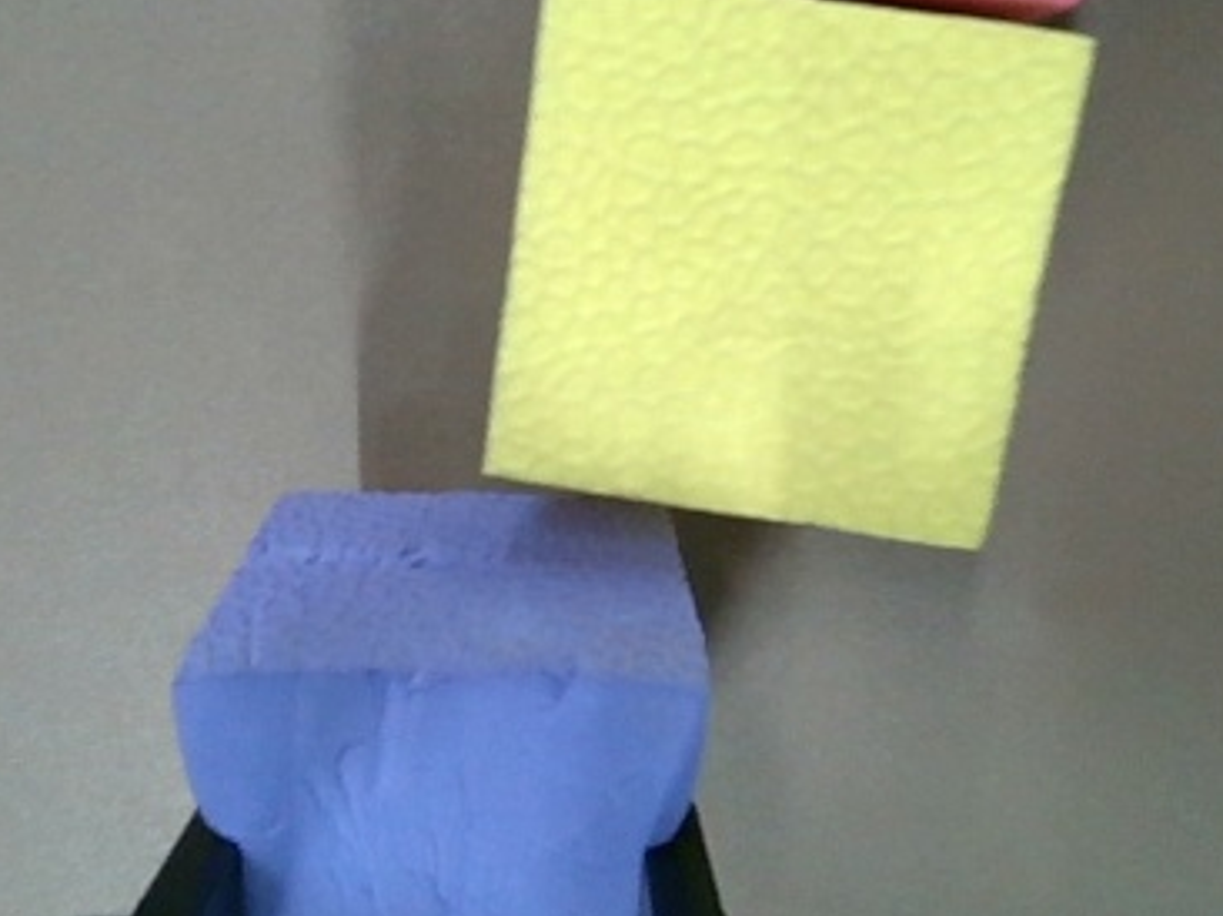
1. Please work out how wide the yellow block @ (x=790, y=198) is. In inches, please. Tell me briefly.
About 2.3 inches, judging by the image.
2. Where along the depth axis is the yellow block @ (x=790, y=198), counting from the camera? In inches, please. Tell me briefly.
I'd say 5.7 inches.
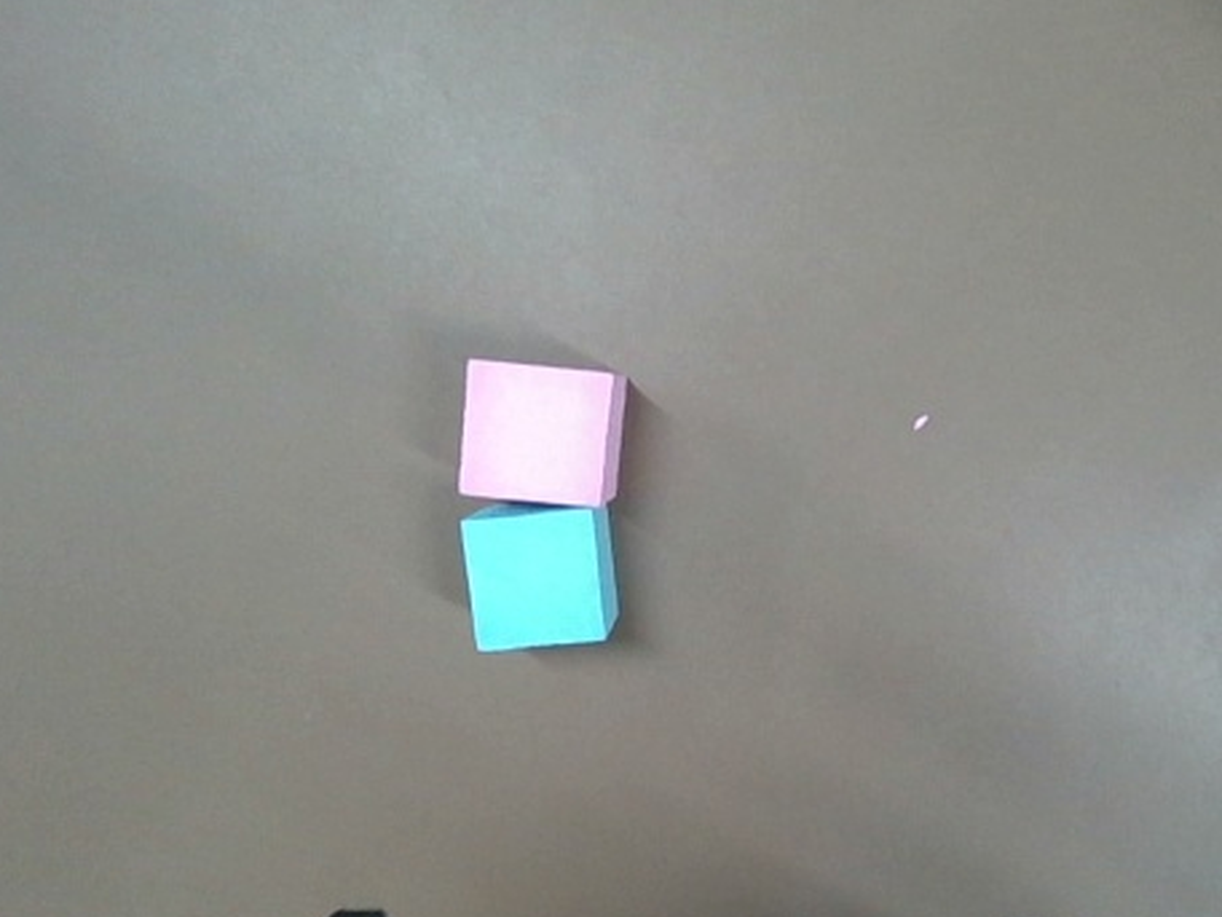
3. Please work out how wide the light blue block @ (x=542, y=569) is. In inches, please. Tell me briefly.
About 2.5 inches, judging by the image.
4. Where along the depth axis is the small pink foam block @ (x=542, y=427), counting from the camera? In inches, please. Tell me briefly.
I'd say 18.0 inches.
